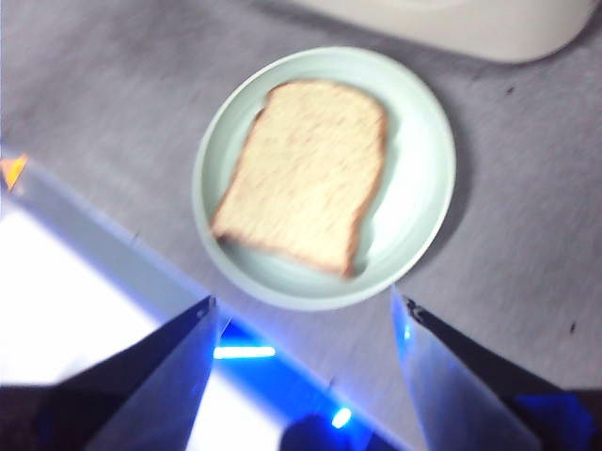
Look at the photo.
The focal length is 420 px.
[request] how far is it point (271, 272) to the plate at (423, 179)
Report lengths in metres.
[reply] About 0.133 metres, straight-line.
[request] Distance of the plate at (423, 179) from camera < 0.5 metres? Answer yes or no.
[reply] yes
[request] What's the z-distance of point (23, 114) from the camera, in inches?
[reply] Somewhere near 18.3 inches.
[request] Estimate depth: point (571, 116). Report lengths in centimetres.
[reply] Around 28.2 centimetres.
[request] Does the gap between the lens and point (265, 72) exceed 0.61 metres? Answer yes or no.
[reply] no
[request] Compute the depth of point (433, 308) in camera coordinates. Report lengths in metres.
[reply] Point (433, 308) sits about 0.293 metres away.
